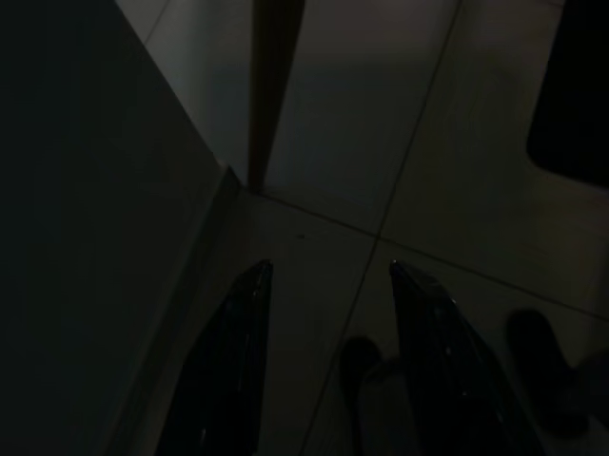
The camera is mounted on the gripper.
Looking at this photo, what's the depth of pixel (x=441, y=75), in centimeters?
75.4 cm
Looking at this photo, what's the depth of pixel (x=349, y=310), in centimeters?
65.3 cm
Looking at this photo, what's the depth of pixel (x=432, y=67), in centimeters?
75.8 cm
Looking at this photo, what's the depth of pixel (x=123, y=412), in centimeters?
55.2 cm
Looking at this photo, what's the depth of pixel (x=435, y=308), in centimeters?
8.0 cm
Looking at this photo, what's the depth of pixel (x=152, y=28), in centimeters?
79.9 cm
